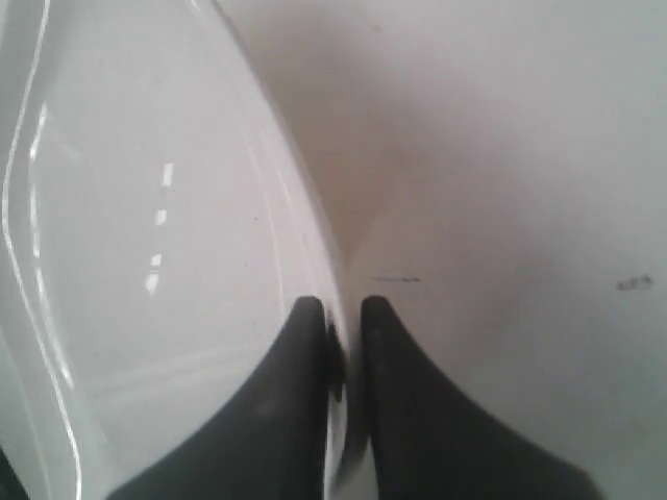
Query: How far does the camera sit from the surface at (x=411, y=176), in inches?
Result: The estimated depth of the surface at (x=411, y=176) from the camera is 6.1in.
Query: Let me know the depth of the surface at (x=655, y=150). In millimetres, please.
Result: The camera is separated from the surface at (x=655, y=150) by 122mm.
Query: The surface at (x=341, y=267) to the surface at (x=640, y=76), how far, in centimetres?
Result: The estimated distance from the surface at (x=640, y=76) to the surface at (x=341, y=267) is 9.8cm.
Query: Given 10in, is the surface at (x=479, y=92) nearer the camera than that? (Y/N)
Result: Y
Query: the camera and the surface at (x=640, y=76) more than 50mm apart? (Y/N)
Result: Y
